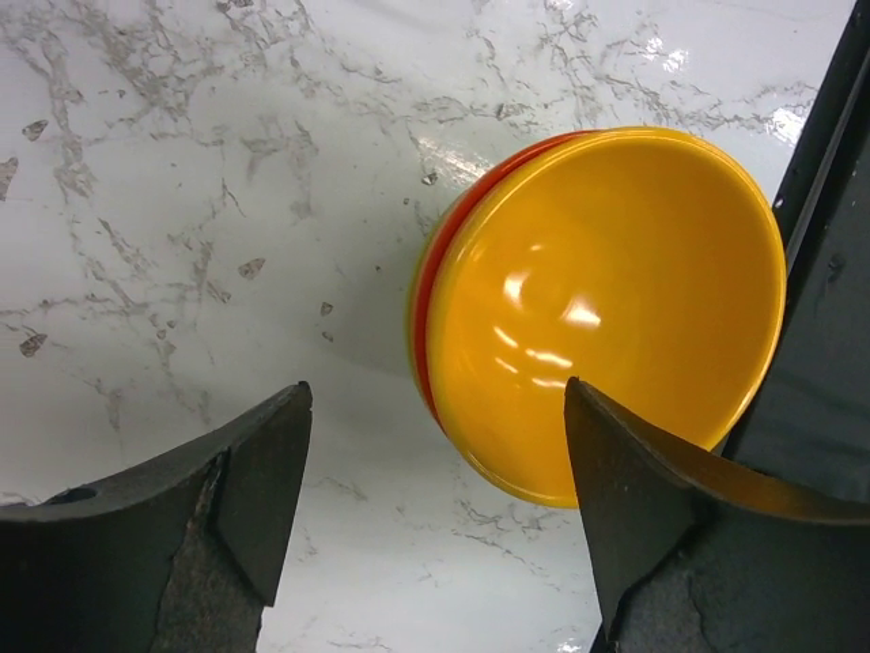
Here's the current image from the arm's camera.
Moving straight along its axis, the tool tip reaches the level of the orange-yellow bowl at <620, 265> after 5 centimetres.
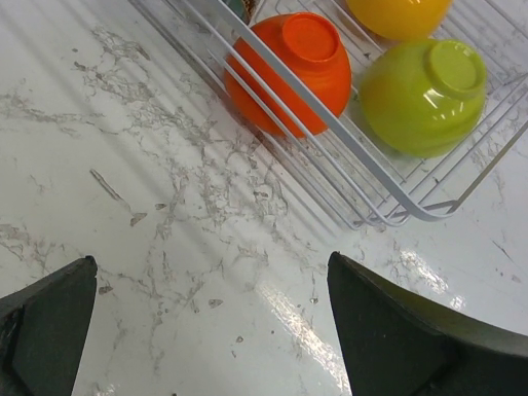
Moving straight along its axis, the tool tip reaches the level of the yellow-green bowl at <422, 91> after 20 centimetres.
